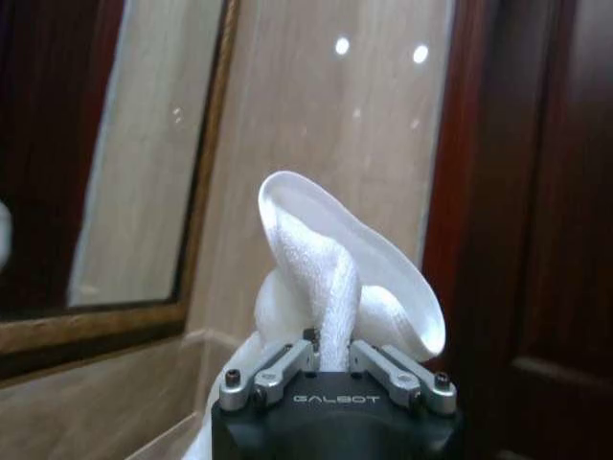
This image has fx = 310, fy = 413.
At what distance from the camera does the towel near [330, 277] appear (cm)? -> 18.5
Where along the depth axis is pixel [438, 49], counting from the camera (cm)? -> 55.9
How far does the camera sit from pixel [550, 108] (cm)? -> 59.3
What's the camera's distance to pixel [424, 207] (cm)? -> 53.6
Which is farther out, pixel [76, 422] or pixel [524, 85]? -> pixel [524, 85]
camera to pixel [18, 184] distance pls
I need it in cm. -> 37.5
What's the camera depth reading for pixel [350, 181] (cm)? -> 56.7
